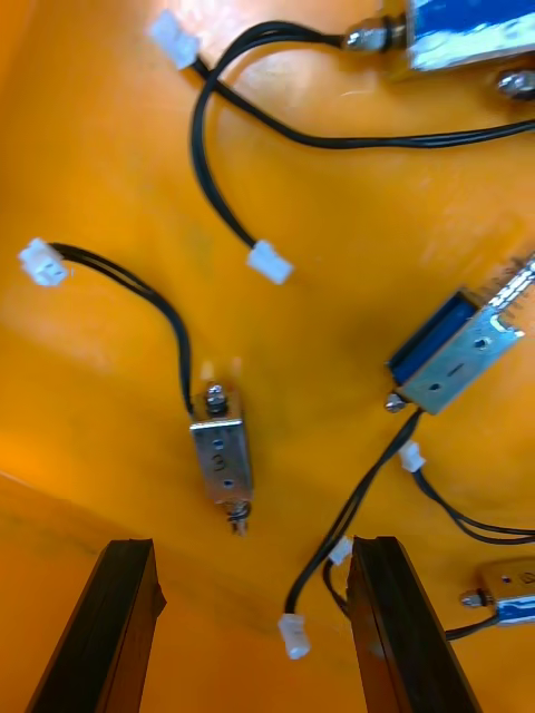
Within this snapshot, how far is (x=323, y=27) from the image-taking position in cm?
9.1

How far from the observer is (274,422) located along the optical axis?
13.2cm

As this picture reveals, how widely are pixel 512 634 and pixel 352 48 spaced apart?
21.3cm

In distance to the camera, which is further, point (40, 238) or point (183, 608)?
point (183, 608)

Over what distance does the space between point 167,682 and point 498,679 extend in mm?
150

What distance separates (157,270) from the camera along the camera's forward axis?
113 millimetres

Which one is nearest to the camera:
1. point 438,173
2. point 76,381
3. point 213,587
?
point 438,173

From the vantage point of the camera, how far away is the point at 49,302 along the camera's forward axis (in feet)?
0.38

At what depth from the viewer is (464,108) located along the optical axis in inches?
3.84

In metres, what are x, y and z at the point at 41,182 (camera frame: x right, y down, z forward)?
(-0.052, -0.039, 0.104)

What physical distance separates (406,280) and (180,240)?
0.194ft

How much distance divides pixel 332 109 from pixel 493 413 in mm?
97

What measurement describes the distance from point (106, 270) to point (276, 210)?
0.151 feet

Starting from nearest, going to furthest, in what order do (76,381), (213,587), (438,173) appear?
1. (438,173)
2. (76,381)
3. (213,587)

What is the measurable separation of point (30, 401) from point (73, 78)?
0.09 meters

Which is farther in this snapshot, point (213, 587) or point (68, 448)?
point (213, 587)

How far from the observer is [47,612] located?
0.12 meters

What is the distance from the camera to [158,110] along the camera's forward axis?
0.321 ft

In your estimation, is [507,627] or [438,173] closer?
[438,173]

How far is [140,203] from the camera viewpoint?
0.11 m

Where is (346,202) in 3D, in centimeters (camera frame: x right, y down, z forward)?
(2.2, -3.5, 10.6)

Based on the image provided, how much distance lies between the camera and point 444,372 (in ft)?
0.36

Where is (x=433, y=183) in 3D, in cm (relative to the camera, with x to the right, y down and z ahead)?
(4.2, -3.9, 10.4)
